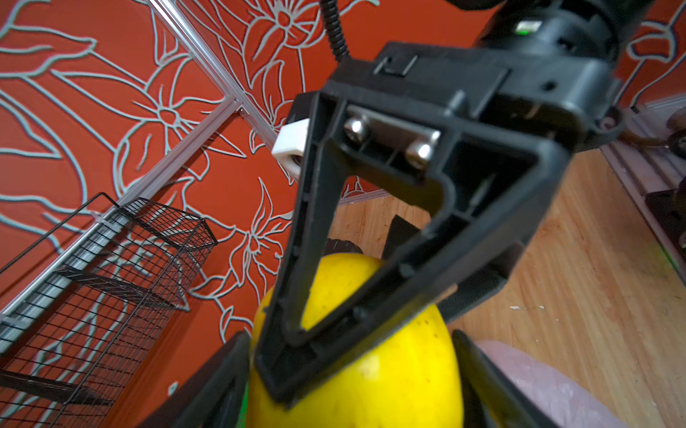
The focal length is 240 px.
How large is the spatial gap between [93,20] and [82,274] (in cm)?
42.1

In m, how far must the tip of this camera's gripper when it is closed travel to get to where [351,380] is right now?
0.03

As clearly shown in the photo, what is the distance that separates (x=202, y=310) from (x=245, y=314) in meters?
0.11

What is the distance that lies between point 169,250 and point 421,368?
0.56 metres

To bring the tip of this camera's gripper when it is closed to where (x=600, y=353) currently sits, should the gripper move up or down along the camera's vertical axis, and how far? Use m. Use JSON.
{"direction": "down", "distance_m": 0.119}

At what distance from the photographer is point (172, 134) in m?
0.52

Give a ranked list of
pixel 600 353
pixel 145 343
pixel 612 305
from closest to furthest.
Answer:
pixel 600 353, pixel 612 305, pixel 145 343

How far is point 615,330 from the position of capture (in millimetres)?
300

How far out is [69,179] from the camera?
381 mm

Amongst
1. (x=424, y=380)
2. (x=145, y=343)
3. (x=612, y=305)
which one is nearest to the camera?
(x=424, y=380)

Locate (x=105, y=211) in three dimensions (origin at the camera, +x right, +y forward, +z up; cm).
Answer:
(-41.4, 40.8, -0.9)

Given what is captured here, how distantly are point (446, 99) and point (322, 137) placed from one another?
1.51 inches

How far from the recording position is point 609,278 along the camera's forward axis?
0.33 metres

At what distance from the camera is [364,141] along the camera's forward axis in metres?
0.07

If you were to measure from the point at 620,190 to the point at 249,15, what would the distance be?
0.76 meters

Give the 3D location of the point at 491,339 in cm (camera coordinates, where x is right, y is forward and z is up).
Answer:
(21.4, 36.0, -18.7)

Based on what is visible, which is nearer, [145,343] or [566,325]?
[566,325]

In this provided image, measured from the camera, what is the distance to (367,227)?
649mm

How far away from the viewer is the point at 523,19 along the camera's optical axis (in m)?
0.09

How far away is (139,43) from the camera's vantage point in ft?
1.62

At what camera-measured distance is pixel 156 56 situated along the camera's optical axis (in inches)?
20.28

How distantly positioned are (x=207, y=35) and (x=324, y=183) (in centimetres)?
70.2

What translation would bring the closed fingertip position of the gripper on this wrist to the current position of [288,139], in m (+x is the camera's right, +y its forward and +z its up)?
(-0.035, 0.049, 0.088)

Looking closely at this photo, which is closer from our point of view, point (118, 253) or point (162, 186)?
point (118, 253)

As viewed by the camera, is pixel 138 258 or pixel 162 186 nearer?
pixel 138 258

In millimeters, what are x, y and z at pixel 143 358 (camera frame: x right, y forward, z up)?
(-361, 424, -252)

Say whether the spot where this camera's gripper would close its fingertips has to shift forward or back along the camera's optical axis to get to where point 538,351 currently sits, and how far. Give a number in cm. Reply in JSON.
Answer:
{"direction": "forward", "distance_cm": 23.0}
